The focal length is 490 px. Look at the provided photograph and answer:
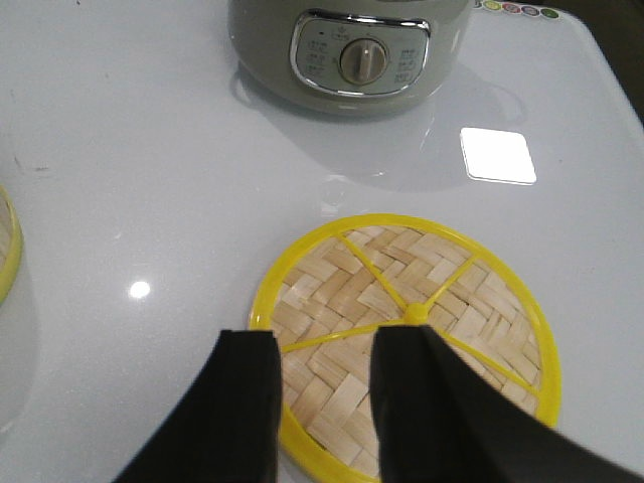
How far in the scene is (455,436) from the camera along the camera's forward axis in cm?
7.6

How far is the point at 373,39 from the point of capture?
413 mm

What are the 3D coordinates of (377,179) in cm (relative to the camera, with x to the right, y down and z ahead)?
(5.5, -4.7, 46.4)

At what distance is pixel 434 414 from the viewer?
8.3cm

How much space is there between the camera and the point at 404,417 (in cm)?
8.5

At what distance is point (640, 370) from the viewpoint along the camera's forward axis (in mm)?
376

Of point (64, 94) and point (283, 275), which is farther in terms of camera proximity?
point (64, 94)

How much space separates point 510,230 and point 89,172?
37.1 cm

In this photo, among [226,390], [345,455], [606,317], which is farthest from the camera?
[606,317]

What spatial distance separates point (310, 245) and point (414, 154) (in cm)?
17.0

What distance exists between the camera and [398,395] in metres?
0.089

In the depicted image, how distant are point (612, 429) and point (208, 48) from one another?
1.683 ft

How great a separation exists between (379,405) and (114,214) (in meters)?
0.355

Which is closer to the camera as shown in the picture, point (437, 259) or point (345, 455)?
point (345, 455)

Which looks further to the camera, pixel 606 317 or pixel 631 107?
pixel 631 107

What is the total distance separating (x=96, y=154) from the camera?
43.8 centimetres

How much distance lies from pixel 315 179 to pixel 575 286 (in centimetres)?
23.9

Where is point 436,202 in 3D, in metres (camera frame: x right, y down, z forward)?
(0.108, -0.025, 0.456)

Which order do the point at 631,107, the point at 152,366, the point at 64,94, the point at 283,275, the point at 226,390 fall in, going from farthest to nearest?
the point at 631,107 → the point at 64,94 → the point at 283,275 → the point at 152,366 → the point at 226,390

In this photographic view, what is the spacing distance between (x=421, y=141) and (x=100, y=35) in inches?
14.30

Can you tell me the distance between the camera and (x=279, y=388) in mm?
100

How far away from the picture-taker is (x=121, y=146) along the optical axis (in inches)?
17.61

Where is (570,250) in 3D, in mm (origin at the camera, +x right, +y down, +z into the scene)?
(221, 18, 441)
